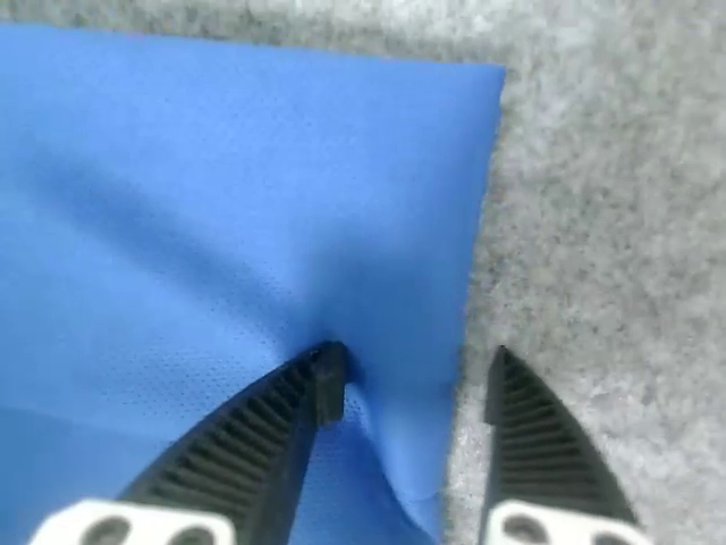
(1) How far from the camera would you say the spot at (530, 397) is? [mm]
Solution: Roughly 103 mm.
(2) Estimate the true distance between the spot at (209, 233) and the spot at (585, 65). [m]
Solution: It's about 0.086 m.
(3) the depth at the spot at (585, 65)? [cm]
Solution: The camera is 10.1 cm from the spot at (585, 65).
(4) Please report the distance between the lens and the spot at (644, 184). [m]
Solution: The spot at (644, 184) sits about 0.106 m away.
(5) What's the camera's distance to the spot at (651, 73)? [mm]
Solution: Approximately 100 mm.
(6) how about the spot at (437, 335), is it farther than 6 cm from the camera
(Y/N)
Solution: Y
